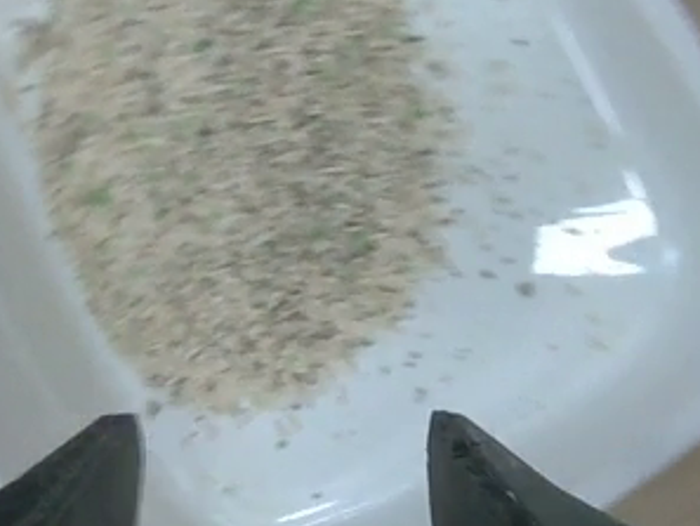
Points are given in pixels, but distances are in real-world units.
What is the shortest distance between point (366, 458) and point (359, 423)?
14 mm

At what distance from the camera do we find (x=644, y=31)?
252 millimetres

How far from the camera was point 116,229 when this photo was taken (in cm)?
39.5

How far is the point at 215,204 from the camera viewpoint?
372 millimetres

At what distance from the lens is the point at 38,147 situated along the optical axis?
16.43 inches

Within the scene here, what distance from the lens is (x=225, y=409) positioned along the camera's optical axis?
1.231 feet

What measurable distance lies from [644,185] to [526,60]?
0.202ft

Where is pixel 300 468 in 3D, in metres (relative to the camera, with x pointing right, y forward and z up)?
(-0.020, 0.362, -0.081)

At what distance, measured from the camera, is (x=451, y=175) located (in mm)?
345

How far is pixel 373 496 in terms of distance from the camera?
0.349 m

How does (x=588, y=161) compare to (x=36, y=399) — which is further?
(x=36, y=399)

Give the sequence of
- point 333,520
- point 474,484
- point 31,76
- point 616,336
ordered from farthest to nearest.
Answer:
point 31,76, point 333,520, point 616,336, point 474,484

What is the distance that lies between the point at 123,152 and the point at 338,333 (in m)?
0.123

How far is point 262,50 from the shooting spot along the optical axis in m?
0.367

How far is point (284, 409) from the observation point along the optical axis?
0.365 m

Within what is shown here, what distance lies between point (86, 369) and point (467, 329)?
164 mm

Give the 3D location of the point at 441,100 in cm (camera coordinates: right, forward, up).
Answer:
(3.3, 34.8, 5.9)

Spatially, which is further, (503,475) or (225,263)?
(225,263)

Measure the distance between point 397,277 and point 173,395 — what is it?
0.110m

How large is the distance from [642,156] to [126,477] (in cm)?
22.9

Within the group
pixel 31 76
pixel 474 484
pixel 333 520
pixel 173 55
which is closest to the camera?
pixel 474 484

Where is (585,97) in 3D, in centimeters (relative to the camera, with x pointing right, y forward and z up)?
(8.0, 32.7, 5.6)
